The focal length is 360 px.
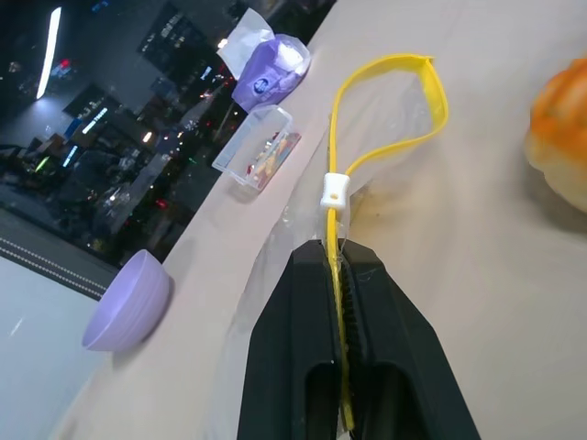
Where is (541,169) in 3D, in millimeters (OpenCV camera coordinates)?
(101, -22, 148)

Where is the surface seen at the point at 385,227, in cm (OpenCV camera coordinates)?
(5.6, 0.3, 22.4)

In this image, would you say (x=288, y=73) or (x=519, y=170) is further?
(x=288, y=73)

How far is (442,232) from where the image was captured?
18.9cm

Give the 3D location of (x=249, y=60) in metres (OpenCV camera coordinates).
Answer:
(-0.075, -0.272, 0.605)

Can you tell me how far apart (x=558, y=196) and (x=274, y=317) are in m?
0.15

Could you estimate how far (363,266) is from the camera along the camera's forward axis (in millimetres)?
76

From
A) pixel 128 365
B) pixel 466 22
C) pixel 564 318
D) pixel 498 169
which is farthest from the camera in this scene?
pixel 128 365

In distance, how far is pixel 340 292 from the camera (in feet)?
0.25

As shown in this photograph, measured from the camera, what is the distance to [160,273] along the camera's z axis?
1.435ft

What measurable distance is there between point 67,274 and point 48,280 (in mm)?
32

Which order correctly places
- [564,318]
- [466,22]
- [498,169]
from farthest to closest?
[466,22]
[498,169]
[564,318]

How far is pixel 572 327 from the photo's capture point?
0.12 m

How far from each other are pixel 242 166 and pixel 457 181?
347 millimetres

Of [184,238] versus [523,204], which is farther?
[184,238]

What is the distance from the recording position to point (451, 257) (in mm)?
177

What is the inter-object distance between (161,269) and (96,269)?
332mm

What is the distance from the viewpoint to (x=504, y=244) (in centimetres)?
16.0

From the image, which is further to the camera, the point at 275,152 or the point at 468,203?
the point at 275,152

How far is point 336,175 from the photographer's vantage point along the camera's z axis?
94mm

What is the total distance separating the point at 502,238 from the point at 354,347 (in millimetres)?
129

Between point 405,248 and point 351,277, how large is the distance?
0.14m

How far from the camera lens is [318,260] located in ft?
0.26
